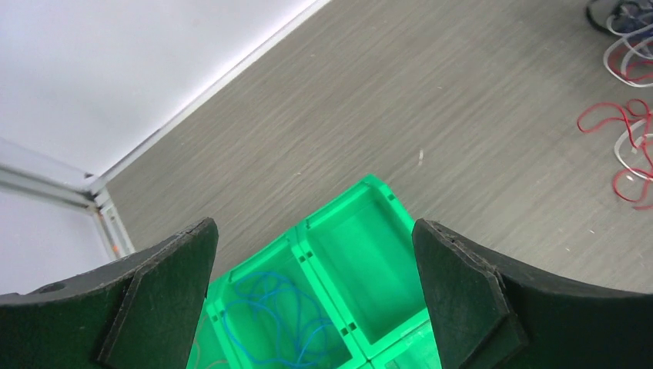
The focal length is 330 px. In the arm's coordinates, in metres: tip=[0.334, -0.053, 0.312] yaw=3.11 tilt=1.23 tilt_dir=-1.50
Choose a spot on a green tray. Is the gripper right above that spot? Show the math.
Green tray: pixel (354, 236)
Going straight down, the gripper lands at: (384, 277)
Error right in the picture ≈ -0.037 m
Error up in the picture ≈ 0.054 m
Picture right, in the arm's axes = (cos(yaw), sin(yaw)) = (cos(3.11), sin(3.11)) = (-1.000, 0.032)
Picture up, in the arm's axes = (-sin(yaw), cos(yaw)) = (-0.032, -1.000)
Move = error right × picture right + error up × picture up = -0.037 × (-1.000, 0.032) + 0.054 × (-0.032, -1.000) = (0.035, -0.055) m
New position = tip + move = (0.334, -0.053) + (0.035, -0.055) = (0.369, -0.108) m
Distance to move = √(0.035² + (-0.055)²) = 0.065 m
Lined up (within 0.02 m)? 0.065 ≥ 0.02, so no
